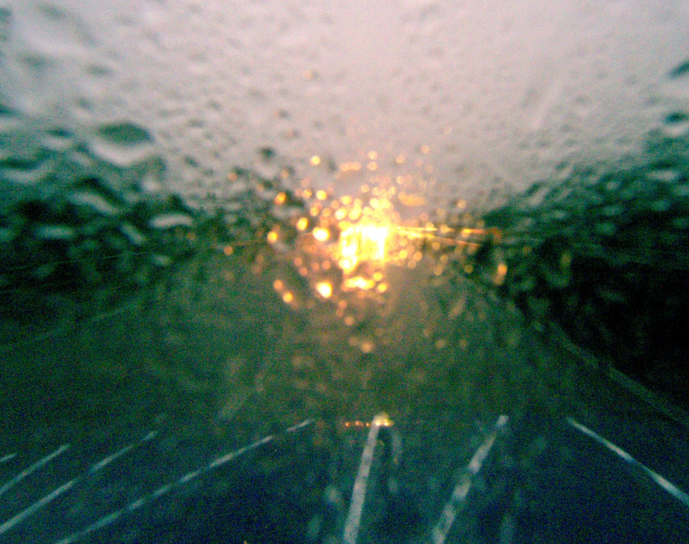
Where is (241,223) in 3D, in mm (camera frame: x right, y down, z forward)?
(-11986, -5812, 44942)

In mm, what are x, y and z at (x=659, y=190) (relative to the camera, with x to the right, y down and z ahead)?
(25573, -6521, 27578)

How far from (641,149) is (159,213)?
36.2 m

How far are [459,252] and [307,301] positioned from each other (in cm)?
1133

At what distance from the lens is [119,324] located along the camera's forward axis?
7.49 meters

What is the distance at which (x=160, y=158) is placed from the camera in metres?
24.3

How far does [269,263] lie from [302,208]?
5027cm

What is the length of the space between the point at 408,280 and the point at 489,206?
201 ft

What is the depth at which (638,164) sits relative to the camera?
88.7 ft

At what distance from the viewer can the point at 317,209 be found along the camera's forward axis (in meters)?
79.3

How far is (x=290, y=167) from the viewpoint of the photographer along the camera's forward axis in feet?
161

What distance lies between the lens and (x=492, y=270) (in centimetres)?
1193

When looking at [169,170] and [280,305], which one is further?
[169,170]

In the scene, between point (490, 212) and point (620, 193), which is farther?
point (490, 212)

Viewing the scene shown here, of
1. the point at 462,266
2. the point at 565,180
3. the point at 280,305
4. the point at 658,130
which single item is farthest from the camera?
the point at 565,180

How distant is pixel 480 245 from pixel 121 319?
11.3 m

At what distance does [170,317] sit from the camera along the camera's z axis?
25.3ft

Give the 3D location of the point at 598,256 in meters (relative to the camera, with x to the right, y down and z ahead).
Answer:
(8.46, -0.49, 11.75)

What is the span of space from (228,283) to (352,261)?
20.9 feet

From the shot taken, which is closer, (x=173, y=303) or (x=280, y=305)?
(x=280, y=305)

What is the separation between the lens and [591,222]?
114ft

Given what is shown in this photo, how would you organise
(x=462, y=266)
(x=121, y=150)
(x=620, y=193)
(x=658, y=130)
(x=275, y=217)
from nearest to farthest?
(x=462, y=266)
(x=121, y=150)
(x=658, y=130)
(x=620, y=193)
(x=275, y=217)

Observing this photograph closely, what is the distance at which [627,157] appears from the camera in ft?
87.9
